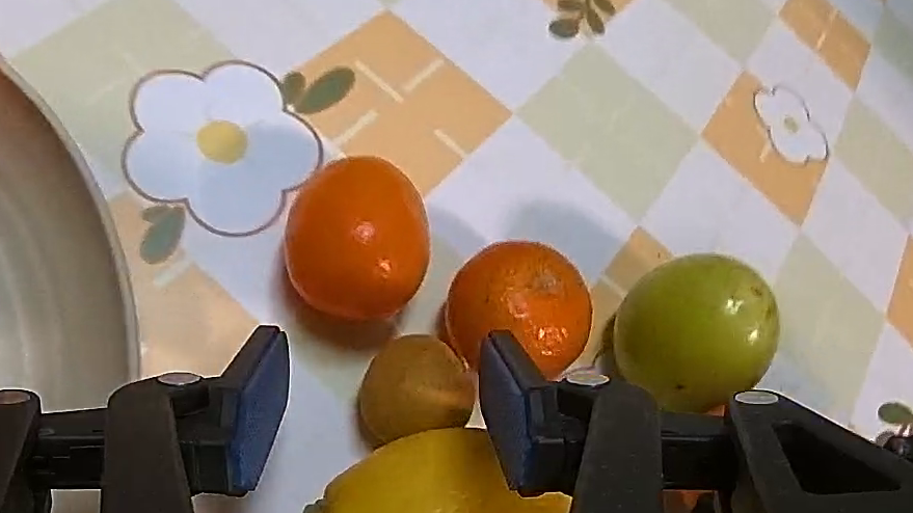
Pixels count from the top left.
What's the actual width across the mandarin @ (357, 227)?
35 mm, roughly.
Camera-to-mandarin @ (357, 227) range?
Estimated at 182 mm.
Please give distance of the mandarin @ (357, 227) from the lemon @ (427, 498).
Estimated: 67 mm.
